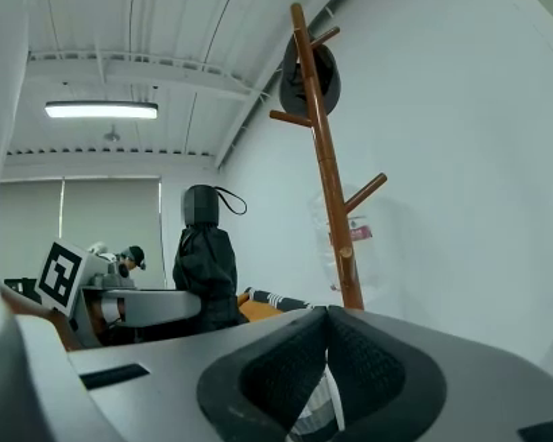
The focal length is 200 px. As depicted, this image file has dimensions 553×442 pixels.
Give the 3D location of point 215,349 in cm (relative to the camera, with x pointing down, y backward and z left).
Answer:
(4.7, -7.0, 2.4)

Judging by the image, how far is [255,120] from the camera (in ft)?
7.700

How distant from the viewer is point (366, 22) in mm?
834

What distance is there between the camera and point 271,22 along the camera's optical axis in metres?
1.307

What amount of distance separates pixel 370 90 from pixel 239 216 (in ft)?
7.615

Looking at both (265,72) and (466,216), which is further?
(265,72)

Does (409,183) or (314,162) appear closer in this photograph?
(409,183)

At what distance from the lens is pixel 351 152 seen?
40.98 inches

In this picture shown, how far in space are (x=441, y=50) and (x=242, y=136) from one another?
8.507ft

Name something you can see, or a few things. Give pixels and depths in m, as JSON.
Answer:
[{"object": "coat stand", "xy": [324, 173], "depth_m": 0.332}]

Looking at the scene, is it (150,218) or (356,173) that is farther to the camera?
(150,218)

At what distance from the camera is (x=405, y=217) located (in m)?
0.779

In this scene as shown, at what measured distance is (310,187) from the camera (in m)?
1.398

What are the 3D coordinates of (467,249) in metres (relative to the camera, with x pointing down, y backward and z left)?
(0.122, -0.541, -0.687)

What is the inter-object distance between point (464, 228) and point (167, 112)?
3141 mm

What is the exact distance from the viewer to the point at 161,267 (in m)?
3.420

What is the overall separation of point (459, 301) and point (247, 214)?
2.307 meters

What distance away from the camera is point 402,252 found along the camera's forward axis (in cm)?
79.9
